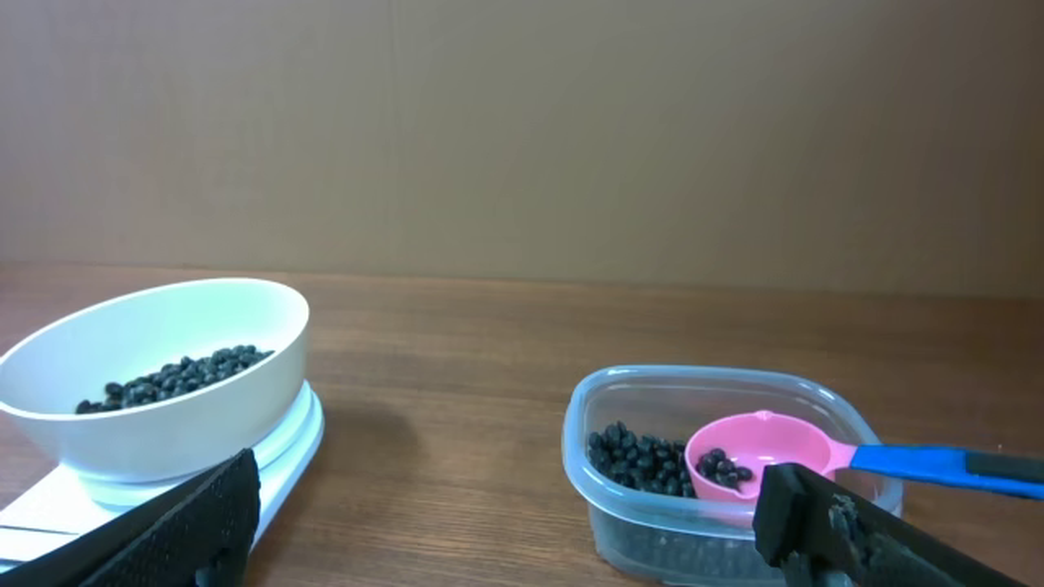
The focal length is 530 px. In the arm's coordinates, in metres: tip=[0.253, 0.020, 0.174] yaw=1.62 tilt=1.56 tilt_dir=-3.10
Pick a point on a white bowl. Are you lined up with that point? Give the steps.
White bowl: at (157, 441)
Spot straight below the gripper: below the picture
Gap right in the picture ~ -0.183 m
Gap up in the picture ~ 0.136 m
Picture right, in the arm's axes = (cos(yaw), sin(yaw)) = (cos(1.62), sin(1.62)) = (-0.049, 0.999)
Picture up, in the arm's axes = (-sin(yaw), cos(yaw)) = (-0.999, -0.049)
Move = gap right * picture right + gap up * picture up = -0.183 * (-0.049, 0.999) + 0.136 * (-0.999, -0.049) = (-0.127, -0.189) m
Target = tip + move = (0.253, 0.020) + (-0.127, -0.189) = (0.126, -0.169) m
Distance to move = sqrt((-0.127)**2 + (-0.189)**2) = 0.228 m
Lined up (within 0.02 m)? 0.228 >= 0.02, so no
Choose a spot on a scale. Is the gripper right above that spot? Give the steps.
Scale: at (67, 504)
Spot straight below the gripper: below the picture
Gap right in the picture ~ -0.260 m
Gap up in the picture ~ 0.149 m
Picture right, in the arm's axes = (cos(yaw), sin(yaw)) = (cos(1.62), sin(1.62)) = (-0.049, 0.999)
Picture up, in the arm's axes = (-sin(yaw), cos(yaw)) = (-0.999, -0.049)
Move = gap right * picture right + gap up * picture up = -0.260 * (-0.049, 0.999) + 0.149 * (-0.999, -0.049) = (-0.136, -0.267) m
Target = tip + move = (0.253, 0.020) + (-0.136, -0.267) = (0.117, -0.247) m
Distance to move = sqrt((-0.136)**2 + (-0.267)**2) = 0.300 m
Lined up (within 0.02 m)? 0.300 >= 0.02, so no
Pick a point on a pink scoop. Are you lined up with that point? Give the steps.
Pink scoop: at (767, 439)
Spot straight below the gripper: below the picture
Gap right in the picture ~ 0.145 m
Gap up in the picture ~ 0.173 m
Picture right, in the arm's axes = (cos(yaw), sin(yaw)) = (cos(1.62), sin(1.62)) = (-0.049, 0.999)
Picture up, in the arm's axes = (-sin(yaw), cos(yaw)) = (-0.999, -0.049)
Move = gap right * picture right + gap up * picture up = 0.145 * (-0.049, 0.999) + 0.173 * (-0.999, -0.049) = (-0.180, 0.136) m
Target = tip + move = (0.253, 0.020) + (-0.180, 0.136) = (0.073, 0.156) m
Distance to move = sqrt((-0.180)**2 + 0.136**2) = 0.226 m
Lined up (within 0.02 m)? 0.226 >= 0.02, so no
